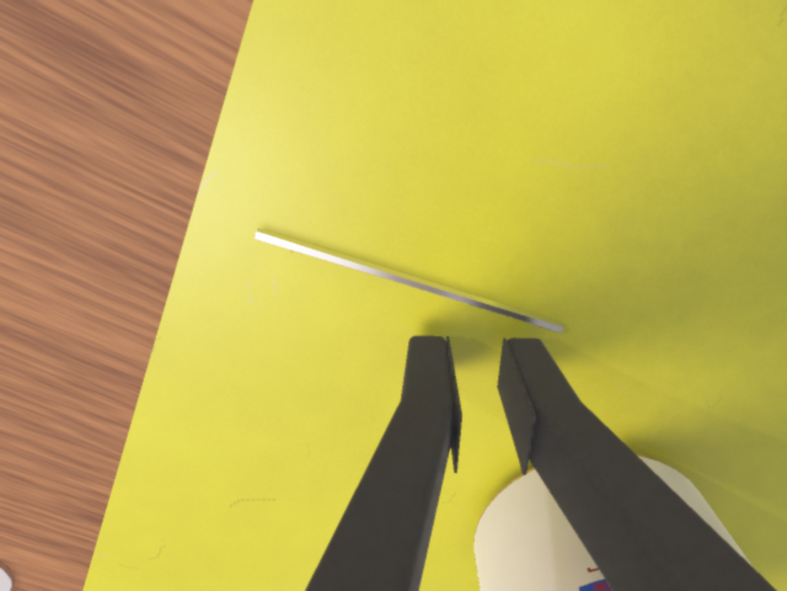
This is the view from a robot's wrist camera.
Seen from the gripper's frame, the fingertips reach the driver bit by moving 1.7 cm to the left, 2.1 cm up and 0.4 cm forward.
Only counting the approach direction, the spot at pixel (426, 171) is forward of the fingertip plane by 0.7 cm.
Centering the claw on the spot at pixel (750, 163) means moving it 6.1 cm to the right and 5.0 cm up.
